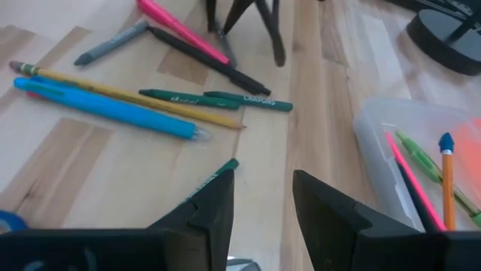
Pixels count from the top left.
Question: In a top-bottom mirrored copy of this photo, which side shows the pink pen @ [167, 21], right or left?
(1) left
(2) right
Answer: 1

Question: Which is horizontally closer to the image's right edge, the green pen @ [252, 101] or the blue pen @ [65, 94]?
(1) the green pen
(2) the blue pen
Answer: 1

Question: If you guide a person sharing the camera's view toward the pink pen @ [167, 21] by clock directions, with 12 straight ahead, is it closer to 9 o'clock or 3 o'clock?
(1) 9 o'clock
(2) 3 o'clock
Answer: 1

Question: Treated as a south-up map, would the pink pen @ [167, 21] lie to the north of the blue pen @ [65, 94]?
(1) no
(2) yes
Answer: 1

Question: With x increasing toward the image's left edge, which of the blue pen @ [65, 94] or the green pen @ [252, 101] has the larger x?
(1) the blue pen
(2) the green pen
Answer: 1

